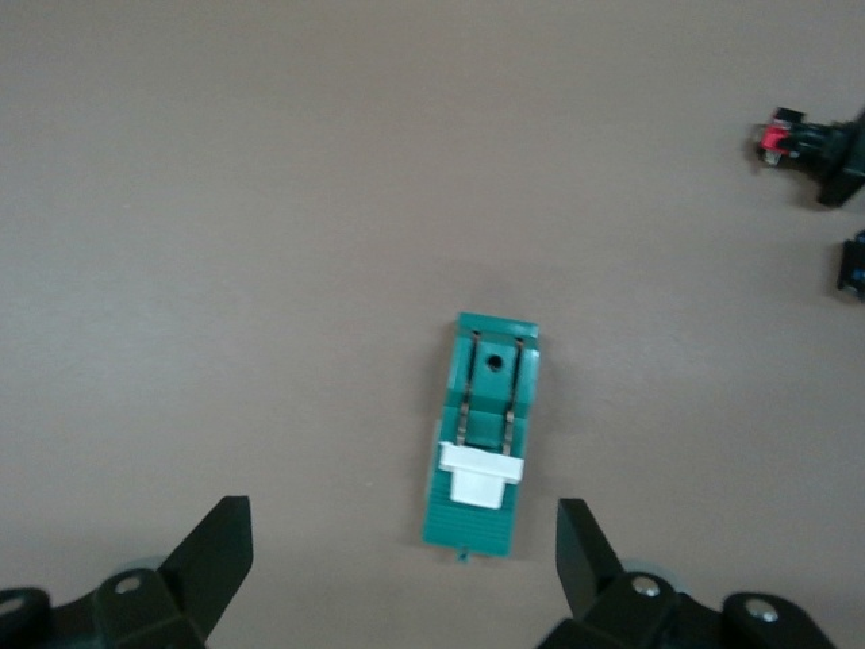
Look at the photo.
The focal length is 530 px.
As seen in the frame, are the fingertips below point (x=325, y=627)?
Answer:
no
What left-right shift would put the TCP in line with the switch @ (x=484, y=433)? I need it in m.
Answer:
0.034 metres to the right
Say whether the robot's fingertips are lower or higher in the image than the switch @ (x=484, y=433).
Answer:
lower
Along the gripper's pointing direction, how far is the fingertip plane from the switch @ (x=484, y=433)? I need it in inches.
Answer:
3.8 inches
